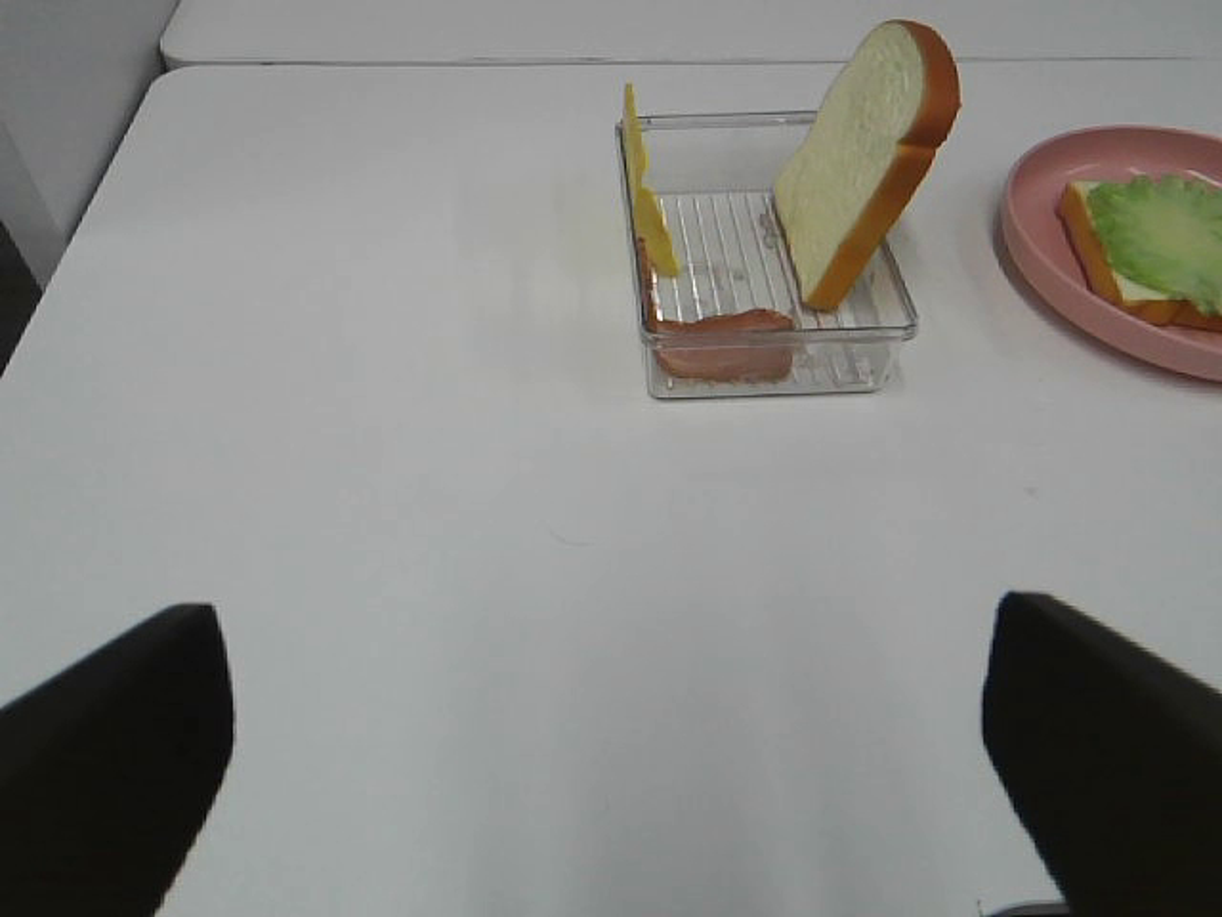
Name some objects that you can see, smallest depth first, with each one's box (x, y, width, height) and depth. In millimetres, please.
- bread slice: [773, 21, 187, 290], 470 mm
- bread slice: [1058, 180, 164, 151], 495 mm
- yellow cheese slice: [622, 84, 58, 193], 528 mm
- pink plate: [1001, 126, 221, 254], 556 mm
- clear plastic container: [617, 111, 299, 288], 588 mm

